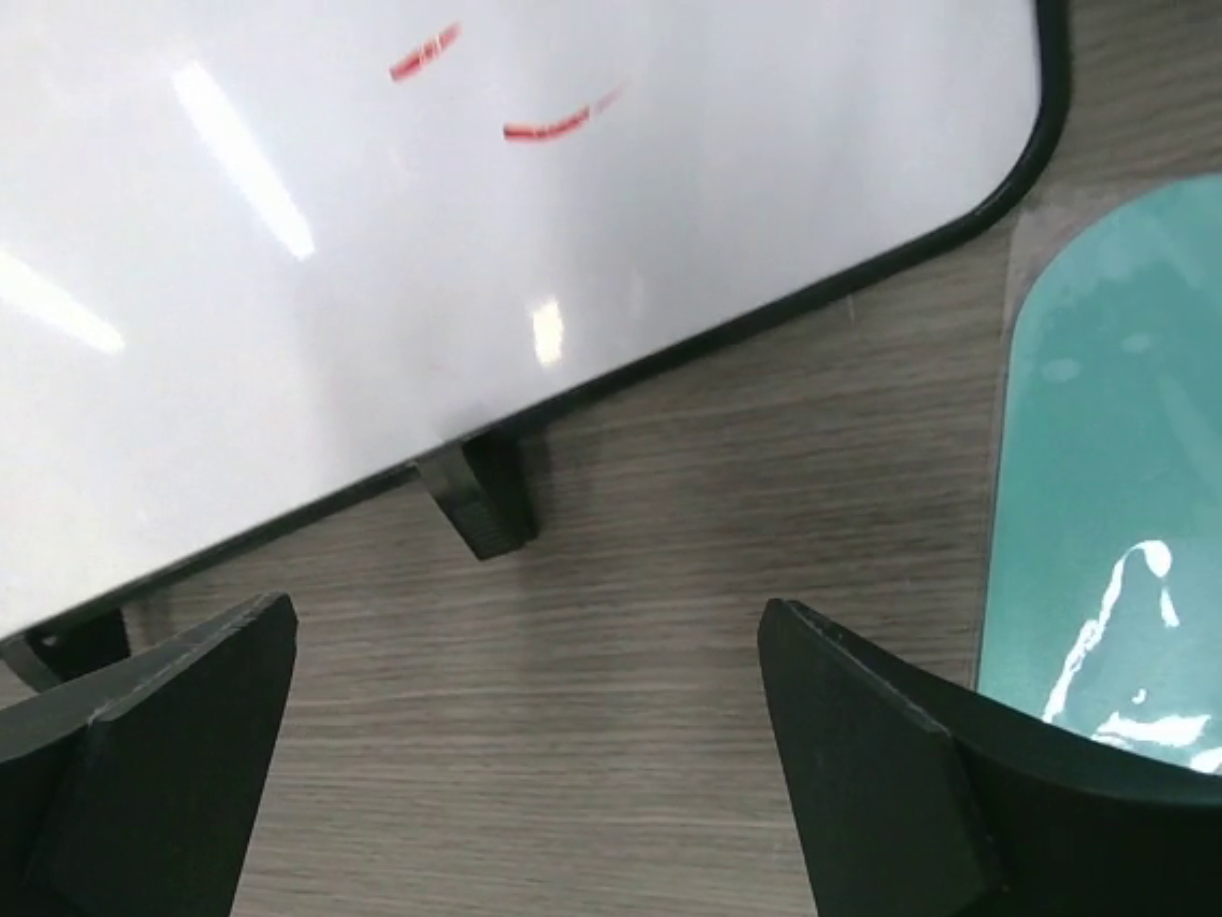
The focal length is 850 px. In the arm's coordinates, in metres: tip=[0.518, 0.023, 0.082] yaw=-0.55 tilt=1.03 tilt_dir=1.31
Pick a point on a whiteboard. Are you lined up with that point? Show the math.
Whiteboard: at (196, 259)
Spot straight below the gripper: (638, 610)
Offset right in the picture ≈ -0.090 m
Offset up in the picture ≈ 0.082 m
Picture right, in the arm's axes = (cos(yaw), sin(yaw)) = (cos(-0.55), sin(-0.55)) = (0.853, -0.523)
Picture up, in the arm's axes = (-sin(yaw), cos(yaw)) = (0.523, 0.853)
Move = offset right × picture right + offset up × picture up = -0.090 × (0.853, -0.523) + 0.082 × (0.523, 0.853) = (-0.034, 0.117) m
Target = tip + move = (0.518, 0.023) + (-0.034, 0.117) = (0.484, 0.140) m
Distance to move = √((-0.034)² + 0.117²) = 0.122 m
Lined up (within 0.02 m)? 0.122 ≥ 0.02, so no
